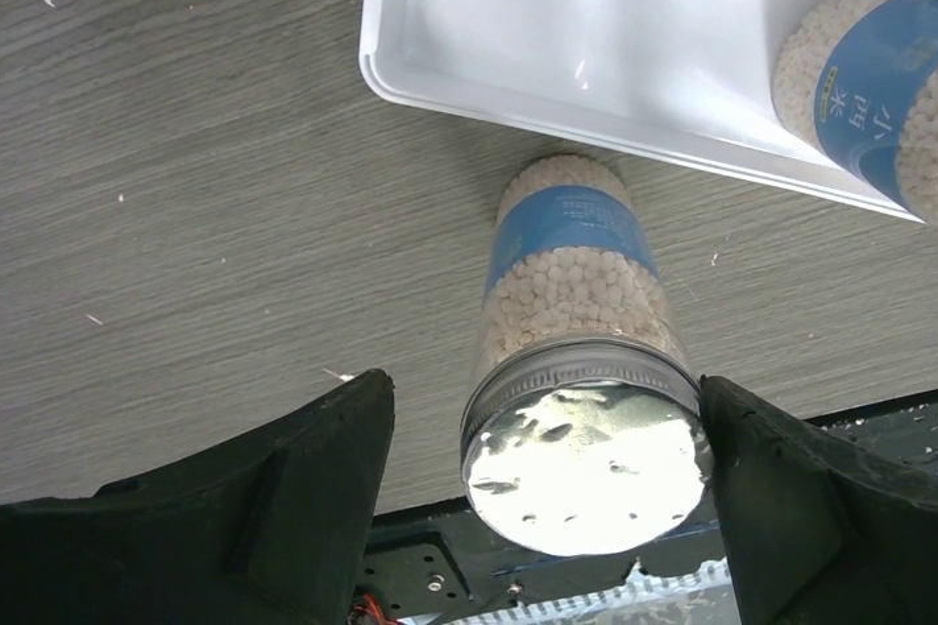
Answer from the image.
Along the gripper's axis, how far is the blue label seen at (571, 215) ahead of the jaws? 52 millimeters or so.
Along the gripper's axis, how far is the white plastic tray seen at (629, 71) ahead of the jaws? 131 millimeters or so.
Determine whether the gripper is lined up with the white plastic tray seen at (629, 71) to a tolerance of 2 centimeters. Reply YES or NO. NO
